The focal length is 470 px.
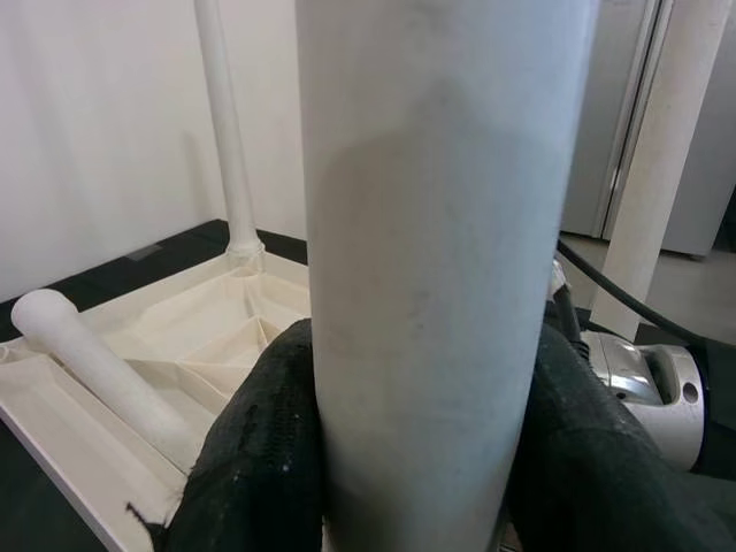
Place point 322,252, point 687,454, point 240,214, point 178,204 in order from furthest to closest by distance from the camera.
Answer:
point 178,204, point 240,214, point 687,454, point 322,252

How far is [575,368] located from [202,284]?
1.886 feet

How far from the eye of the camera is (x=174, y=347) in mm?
475

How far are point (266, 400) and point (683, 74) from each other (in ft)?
1.223

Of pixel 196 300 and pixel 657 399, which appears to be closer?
pixel 657 399

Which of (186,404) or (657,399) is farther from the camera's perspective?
(186,404)

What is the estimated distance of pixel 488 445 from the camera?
5.9 cm

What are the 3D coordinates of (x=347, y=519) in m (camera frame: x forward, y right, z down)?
(0.068, -0.004, 0.035)

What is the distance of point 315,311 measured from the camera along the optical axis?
61 mm

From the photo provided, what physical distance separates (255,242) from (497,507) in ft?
1.794

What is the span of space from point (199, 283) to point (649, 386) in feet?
1.673

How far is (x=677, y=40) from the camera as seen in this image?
0.317 m

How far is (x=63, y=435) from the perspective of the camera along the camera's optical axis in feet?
1.150

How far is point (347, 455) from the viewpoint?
6.3 cm

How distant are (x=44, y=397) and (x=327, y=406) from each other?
0.417 metres

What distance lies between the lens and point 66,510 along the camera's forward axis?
1.017ft

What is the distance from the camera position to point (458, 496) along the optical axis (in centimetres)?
6.1

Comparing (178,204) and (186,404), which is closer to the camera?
(186,404)

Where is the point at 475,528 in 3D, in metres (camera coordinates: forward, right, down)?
(0.066, 0.014, 0.036)

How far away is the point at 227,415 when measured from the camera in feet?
0.213

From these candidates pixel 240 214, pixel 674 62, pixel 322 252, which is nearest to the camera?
pixel 322 252

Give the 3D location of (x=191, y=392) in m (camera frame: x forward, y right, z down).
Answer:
(0.411, -0.159, 0.103)

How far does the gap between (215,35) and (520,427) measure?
20.08 inches
